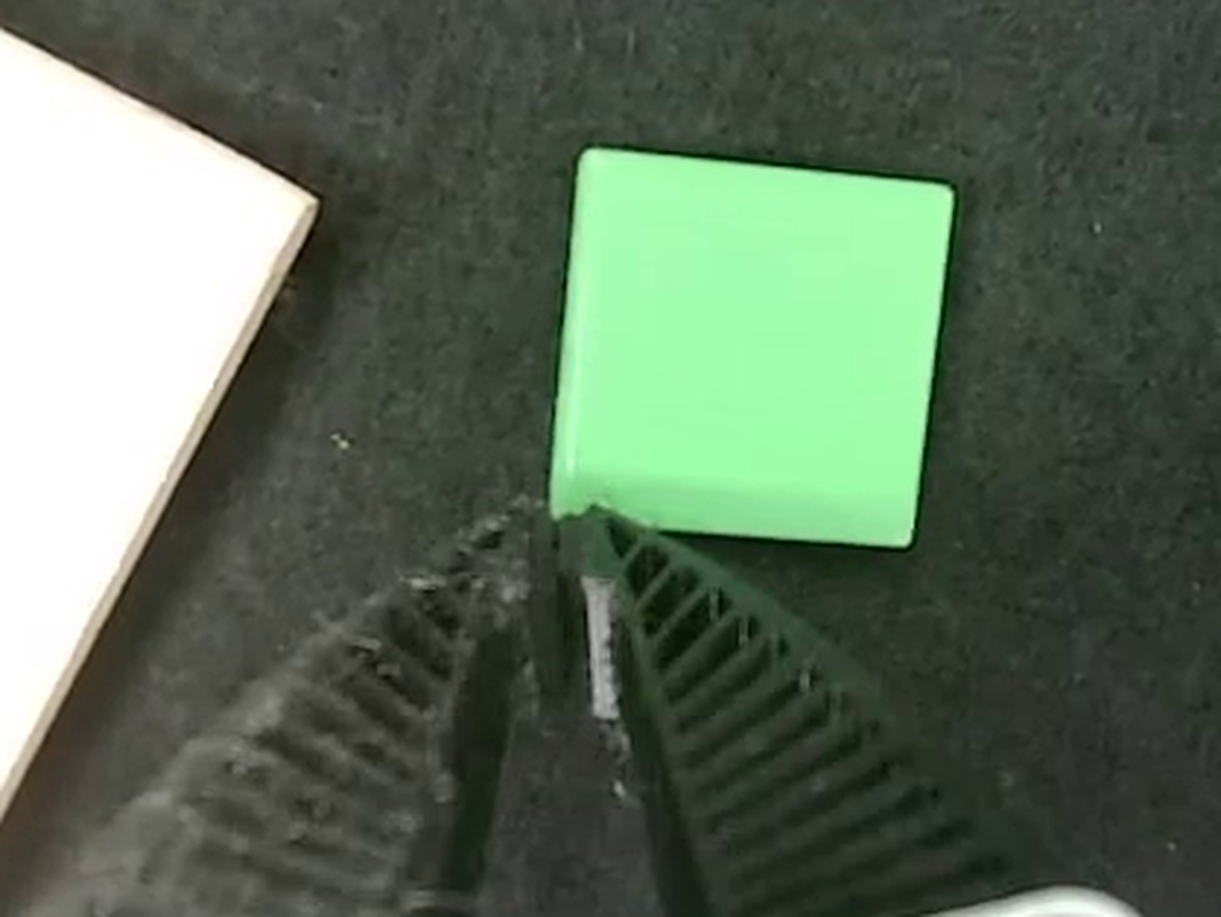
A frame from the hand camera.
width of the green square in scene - 4 cm
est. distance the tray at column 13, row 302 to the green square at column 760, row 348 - 7 cm
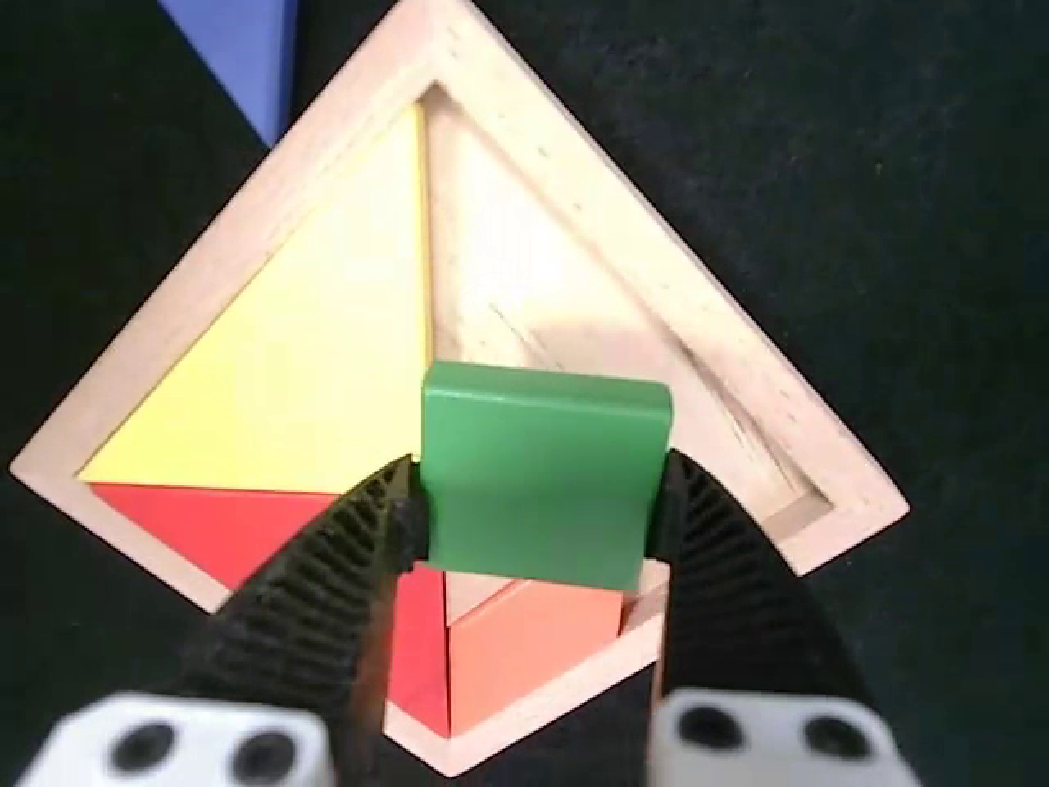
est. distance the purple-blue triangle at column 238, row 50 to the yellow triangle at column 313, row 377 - 6 cm
